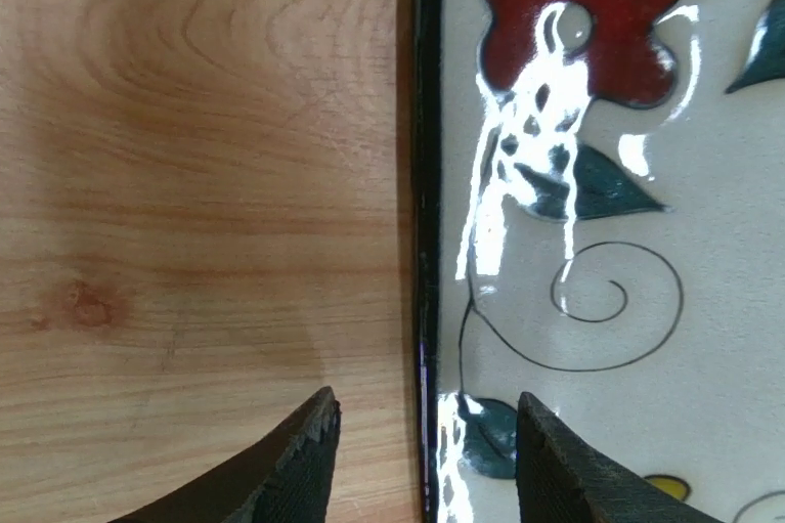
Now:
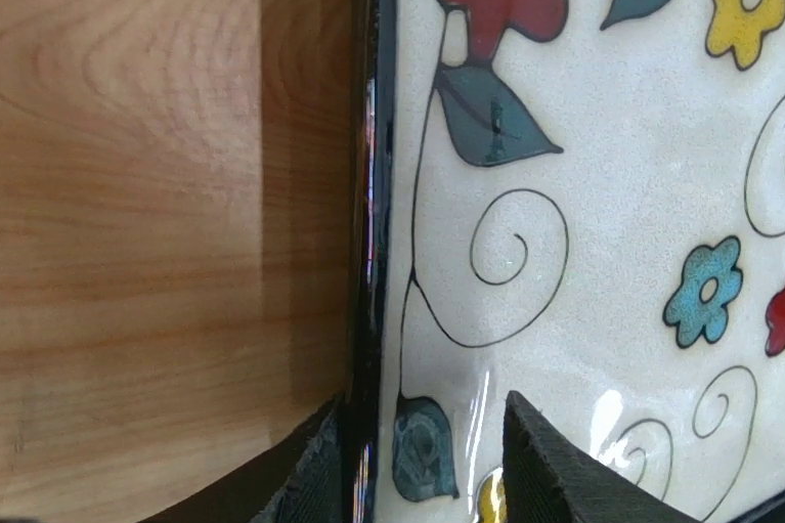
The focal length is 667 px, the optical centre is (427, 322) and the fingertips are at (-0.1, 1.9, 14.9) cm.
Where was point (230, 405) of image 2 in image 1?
[348, 341]
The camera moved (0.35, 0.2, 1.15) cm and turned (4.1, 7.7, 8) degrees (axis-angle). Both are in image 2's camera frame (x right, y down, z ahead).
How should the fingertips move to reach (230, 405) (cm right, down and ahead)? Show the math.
Match in image 1: (348, 341)
Lens distortion: small
Without the rotation = (348, 341) rotated by (-4.1, -7.7, -8) degrees = (262, 408)
Shift in x = 262 − 230 = 32 px
Pixels from centre = 262 − 427 = -165 px
Depth = (focal length × move right − pixels from centre × move ahead) ÷ shift = (667 × 0.35 − (-165) × 1.15) ÷ 32 = (233.45 − (-189.75)) ÷ 32 = 423.2 ÷ 32 = 13.2 cm
Right of the camera = (x − centre x) × depth ÷ focal length = (230 − 427) × 13.2 ÷ 667 = -3.9 cm
Down from the camera = (y − centre y) × depth ÷ focal length = (405 − 322) × 13.2 ÷ 667 = 1.6 cm
From the fingertips = (right, down, depth) − fingertips = (-3.9, 1.6, 13.2) − (-0.1, 1.9, 14.9) = (-3.8, -0.3, -1.7) cm
Between the fingers? maybe
